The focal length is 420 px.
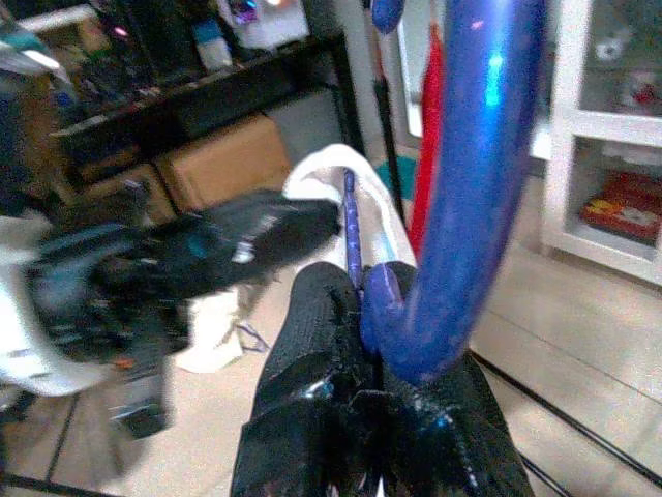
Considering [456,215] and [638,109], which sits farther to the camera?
[638,109]

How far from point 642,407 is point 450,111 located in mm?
1035

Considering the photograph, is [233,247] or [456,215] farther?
[233,247]

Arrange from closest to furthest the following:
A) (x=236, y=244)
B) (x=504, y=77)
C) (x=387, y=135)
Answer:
(x=504, y=77) < (x=236, y=244) < (x=387, y=135)

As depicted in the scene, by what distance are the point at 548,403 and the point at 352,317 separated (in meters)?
0.962

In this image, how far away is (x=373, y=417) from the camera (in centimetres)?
6.2

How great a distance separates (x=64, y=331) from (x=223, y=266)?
0.058m

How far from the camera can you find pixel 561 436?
82.1cm

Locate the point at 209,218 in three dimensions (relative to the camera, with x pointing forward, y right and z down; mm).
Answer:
(153, -44, -10)

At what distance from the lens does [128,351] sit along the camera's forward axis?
153mm

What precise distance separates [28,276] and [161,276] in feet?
0.131

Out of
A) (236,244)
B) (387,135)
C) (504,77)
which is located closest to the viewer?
(504,77)

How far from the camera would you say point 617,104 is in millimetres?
941

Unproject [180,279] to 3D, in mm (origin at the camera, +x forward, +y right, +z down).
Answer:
(152, -54, 12)

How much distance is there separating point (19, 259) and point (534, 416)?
0.955 metres

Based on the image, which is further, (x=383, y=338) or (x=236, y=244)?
(x=236, y=244)

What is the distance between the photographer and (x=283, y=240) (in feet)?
0.487

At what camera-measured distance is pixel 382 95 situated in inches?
30.43

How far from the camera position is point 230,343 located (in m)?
1.259

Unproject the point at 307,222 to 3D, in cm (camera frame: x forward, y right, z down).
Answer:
(15.0, -0.8, -0.9)

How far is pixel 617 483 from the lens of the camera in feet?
2.459

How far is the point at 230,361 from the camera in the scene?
47.75 inches
